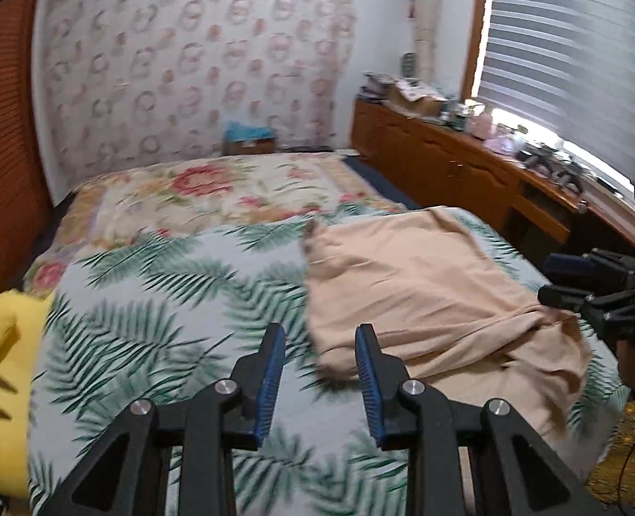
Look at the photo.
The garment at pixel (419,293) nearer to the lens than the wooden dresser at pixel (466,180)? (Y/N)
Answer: Y.
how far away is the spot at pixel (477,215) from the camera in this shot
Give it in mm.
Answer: 1333
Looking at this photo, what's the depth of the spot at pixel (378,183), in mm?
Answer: 1277
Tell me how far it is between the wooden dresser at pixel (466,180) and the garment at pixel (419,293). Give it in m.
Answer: 1.364
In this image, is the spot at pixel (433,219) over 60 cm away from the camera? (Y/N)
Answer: N.
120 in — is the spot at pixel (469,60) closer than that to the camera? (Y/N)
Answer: Y.
